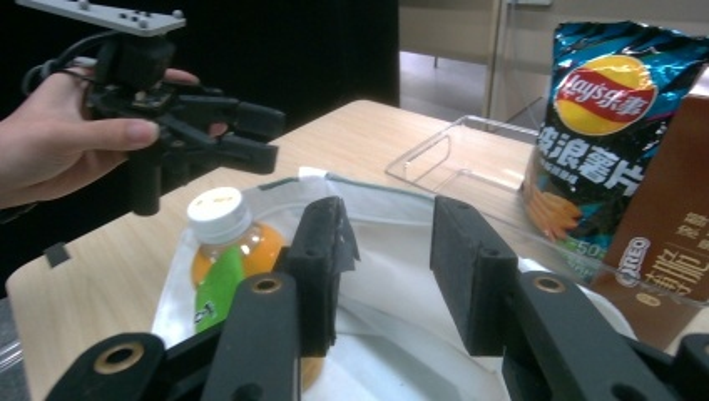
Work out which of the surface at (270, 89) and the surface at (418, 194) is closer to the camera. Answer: surface at (418, 194)
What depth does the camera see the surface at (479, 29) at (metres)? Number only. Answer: 1.56
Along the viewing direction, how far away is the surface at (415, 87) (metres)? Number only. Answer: 2.36
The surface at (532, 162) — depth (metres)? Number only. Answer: 0.33
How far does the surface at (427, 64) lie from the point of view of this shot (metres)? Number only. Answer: 2.65
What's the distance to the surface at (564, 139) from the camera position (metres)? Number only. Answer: 0.28
